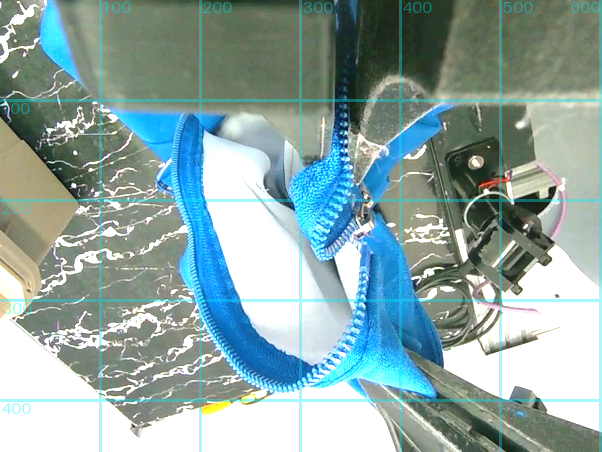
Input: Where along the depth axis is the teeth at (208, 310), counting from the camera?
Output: Approx. 147 mm.
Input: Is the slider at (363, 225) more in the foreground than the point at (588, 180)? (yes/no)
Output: Yes.
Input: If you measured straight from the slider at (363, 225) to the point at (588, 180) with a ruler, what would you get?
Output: Approx. 579 mm.
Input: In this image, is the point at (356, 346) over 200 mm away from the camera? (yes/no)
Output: No.
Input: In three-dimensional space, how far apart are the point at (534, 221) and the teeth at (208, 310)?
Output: Approx. 436 mm.
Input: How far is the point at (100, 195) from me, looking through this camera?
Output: Approx. 552 mm.
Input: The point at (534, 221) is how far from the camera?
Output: Approx. 459 mm.
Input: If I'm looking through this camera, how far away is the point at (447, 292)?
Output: Approx. 666 mm.
